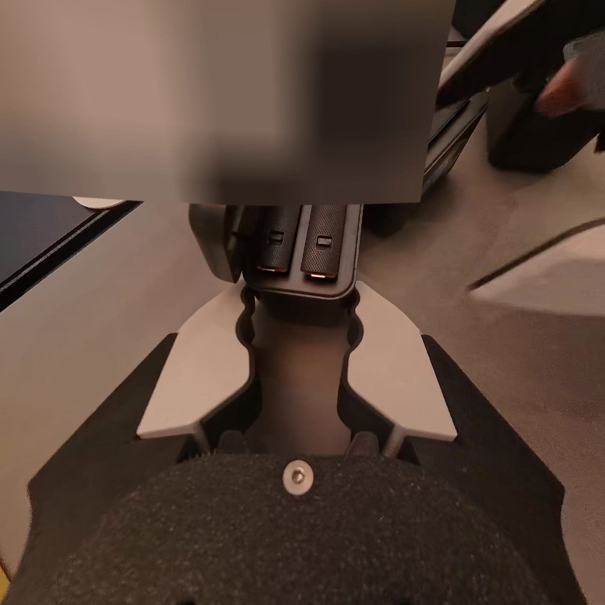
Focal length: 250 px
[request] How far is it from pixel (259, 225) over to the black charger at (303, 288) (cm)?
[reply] 3.4
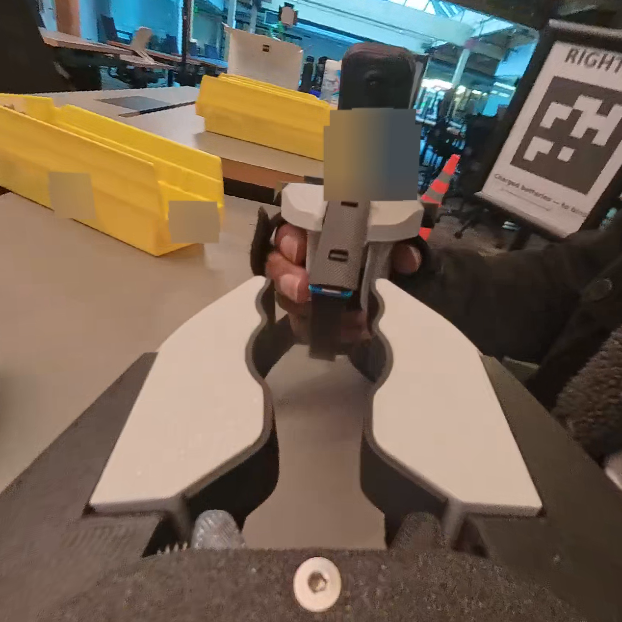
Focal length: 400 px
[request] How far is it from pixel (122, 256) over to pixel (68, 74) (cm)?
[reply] 389.2
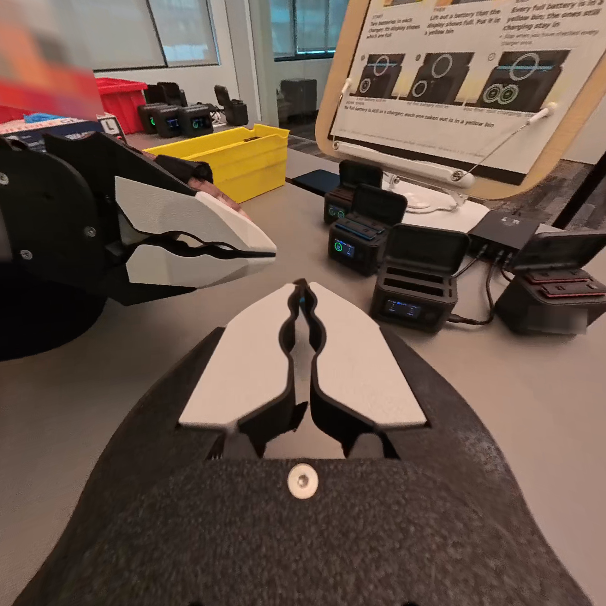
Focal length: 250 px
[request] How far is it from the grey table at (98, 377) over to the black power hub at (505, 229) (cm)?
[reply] 53.1
